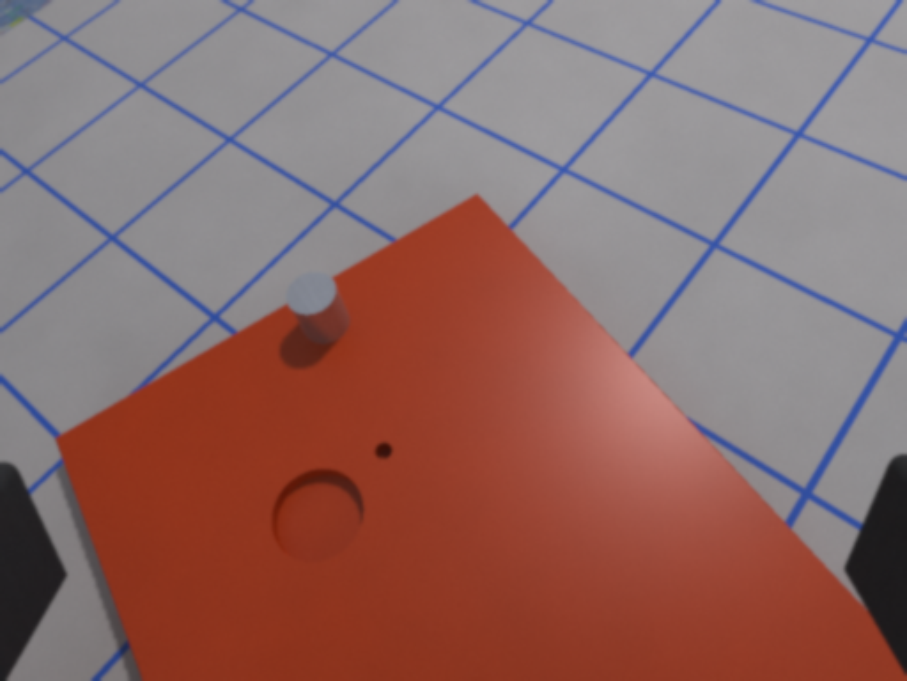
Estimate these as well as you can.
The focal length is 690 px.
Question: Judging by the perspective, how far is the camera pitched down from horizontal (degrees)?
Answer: 60°.

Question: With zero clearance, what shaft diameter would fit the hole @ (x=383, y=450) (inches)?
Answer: 0.2 inches.

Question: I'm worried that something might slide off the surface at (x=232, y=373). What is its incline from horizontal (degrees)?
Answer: 0°.

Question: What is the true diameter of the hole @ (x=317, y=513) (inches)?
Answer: 0.9 inches.

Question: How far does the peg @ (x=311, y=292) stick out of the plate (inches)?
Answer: 0.6 inches.

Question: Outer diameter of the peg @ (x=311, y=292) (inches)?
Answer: 0.5 inches.

